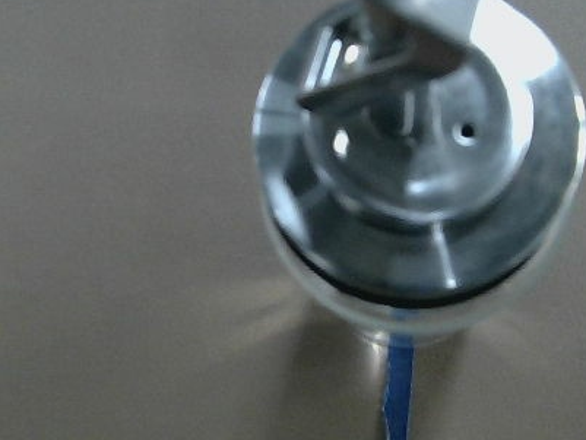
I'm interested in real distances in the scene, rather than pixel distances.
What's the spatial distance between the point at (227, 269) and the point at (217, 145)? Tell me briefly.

Straight line: 2.0 inches.

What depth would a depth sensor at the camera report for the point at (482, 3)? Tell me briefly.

Approximately 4.5 inches.

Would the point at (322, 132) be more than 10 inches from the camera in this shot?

No

